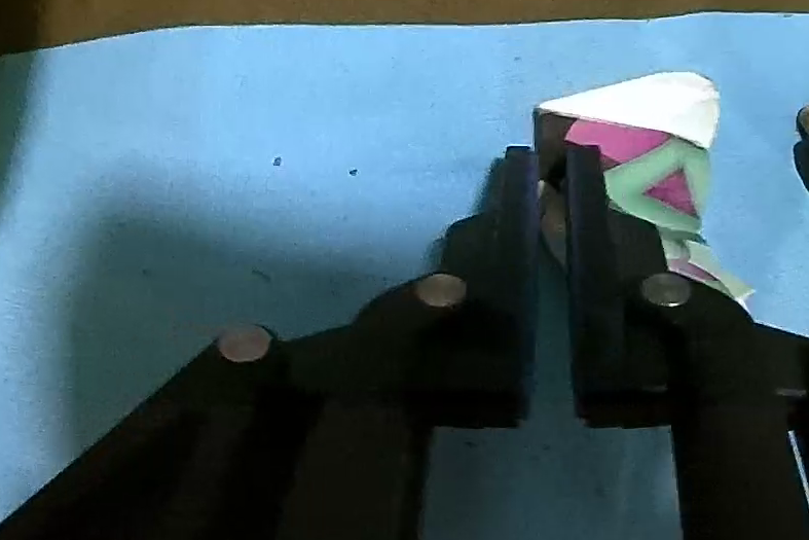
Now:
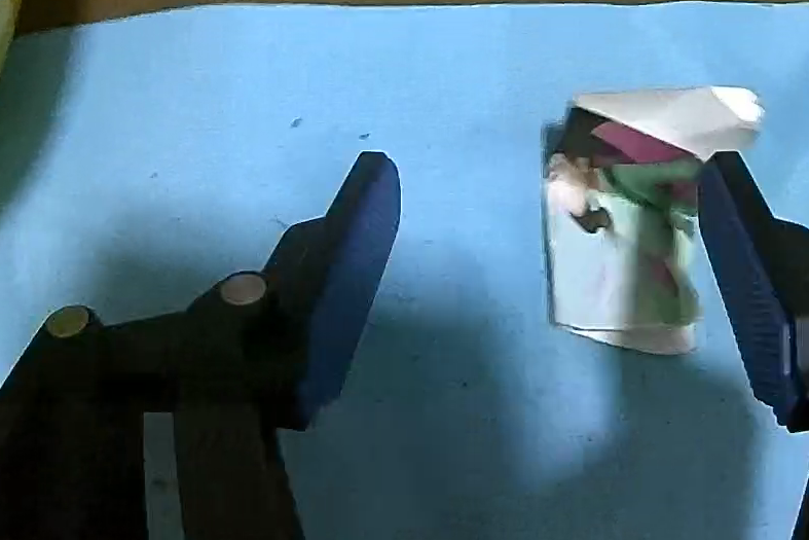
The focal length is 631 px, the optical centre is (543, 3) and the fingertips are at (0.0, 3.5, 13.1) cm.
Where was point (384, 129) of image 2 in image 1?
[372, 163]
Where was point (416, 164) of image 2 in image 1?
[406, 202]
